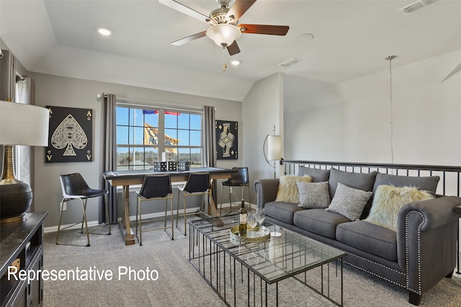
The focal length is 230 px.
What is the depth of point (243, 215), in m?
2.086
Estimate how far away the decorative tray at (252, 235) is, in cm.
207.2
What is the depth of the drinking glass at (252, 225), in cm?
221.3
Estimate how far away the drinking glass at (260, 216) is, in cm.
221.3
